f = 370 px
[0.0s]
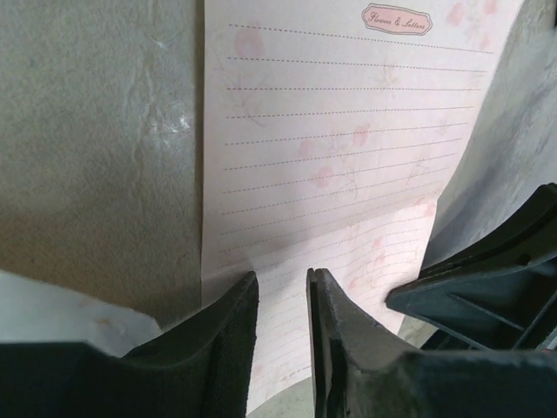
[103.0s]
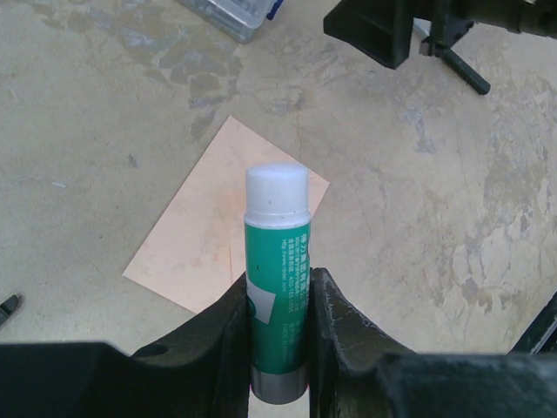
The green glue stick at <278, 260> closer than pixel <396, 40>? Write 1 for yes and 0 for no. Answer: 1
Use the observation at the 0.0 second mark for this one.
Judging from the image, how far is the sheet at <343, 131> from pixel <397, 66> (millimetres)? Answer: 36 millimetres
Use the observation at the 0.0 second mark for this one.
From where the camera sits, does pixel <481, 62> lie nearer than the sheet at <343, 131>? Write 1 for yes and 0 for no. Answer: 0
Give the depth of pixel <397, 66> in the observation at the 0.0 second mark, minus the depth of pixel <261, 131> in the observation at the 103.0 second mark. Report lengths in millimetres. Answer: -199 millimetres
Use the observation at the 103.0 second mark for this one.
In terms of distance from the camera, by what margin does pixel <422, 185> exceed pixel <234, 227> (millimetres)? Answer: 78 millimetres
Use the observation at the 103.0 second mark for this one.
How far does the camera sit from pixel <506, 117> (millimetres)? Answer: 466 millimetres
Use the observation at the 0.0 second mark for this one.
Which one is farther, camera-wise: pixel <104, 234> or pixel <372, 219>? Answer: pixel <372, 219>
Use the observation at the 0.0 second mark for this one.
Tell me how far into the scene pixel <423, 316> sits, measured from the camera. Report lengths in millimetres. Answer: 223 millimetres
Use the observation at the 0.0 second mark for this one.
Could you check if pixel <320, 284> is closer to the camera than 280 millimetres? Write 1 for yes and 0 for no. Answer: 1
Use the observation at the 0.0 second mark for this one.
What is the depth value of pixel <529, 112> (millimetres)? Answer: 267 millimetres
